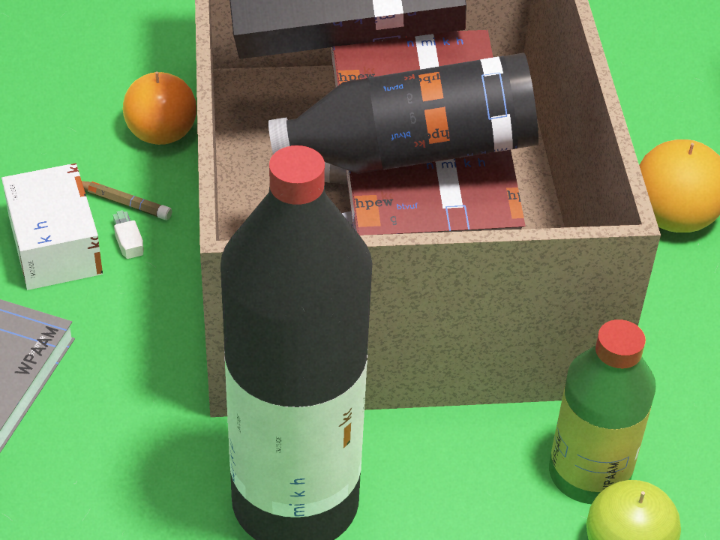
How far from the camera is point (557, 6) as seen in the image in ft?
4.054

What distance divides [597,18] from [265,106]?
0.337 meters

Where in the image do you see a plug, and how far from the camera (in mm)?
(127, 235), 1204 mm

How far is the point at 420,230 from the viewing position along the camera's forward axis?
1120 millimetres

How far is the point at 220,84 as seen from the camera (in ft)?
4.432

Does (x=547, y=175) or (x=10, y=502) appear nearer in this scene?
(x=10, y=502)

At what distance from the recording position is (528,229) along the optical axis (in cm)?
100.1

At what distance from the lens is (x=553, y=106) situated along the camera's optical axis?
126.8 cm

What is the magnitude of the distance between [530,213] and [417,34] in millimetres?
177

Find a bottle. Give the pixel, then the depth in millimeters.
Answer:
(295, 357), 880 millimeters

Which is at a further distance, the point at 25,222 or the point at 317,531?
the point at 25,222

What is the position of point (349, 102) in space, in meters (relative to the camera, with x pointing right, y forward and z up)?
(-0.007, 1.089, 0.119)

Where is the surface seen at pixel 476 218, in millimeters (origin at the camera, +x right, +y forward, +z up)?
(86, 1129, 38)

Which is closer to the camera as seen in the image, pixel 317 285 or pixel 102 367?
pixel 317 285

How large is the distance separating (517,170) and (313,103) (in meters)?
0.191

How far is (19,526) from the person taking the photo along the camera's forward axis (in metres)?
1.031

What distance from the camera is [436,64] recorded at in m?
1.196

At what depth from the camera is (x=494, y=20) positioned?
4.439 feet

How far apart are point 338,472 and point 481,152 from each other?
10.63 inches
